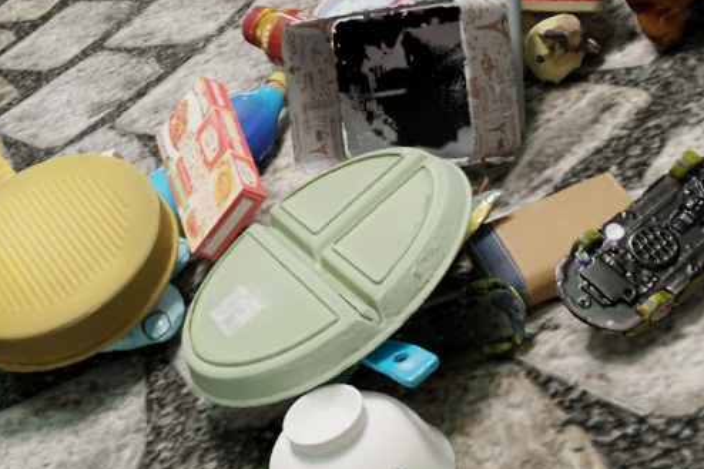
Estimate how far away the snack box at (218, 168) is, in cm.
107.4
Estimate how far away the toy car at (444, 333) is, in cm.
84.6
